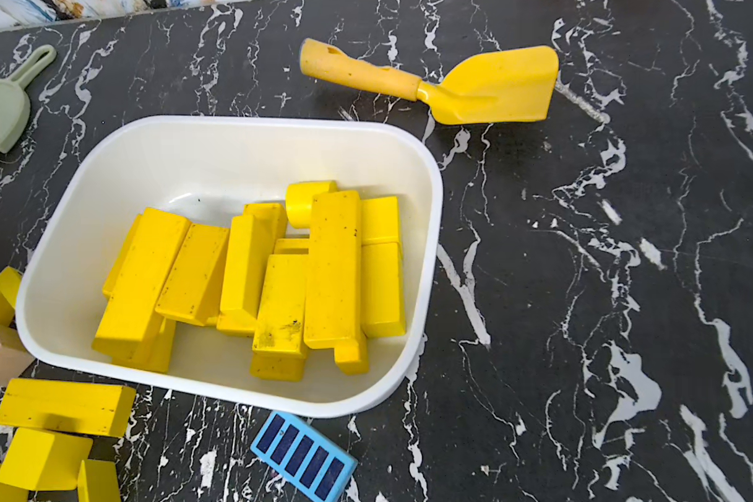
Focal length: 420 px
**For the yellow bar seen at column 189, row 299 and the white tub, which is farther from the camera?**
the white tub

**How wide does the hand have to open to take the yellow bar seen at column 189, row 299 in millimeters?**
around 32mm

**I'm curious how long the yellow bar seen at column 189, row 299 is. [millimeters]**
around 61mm

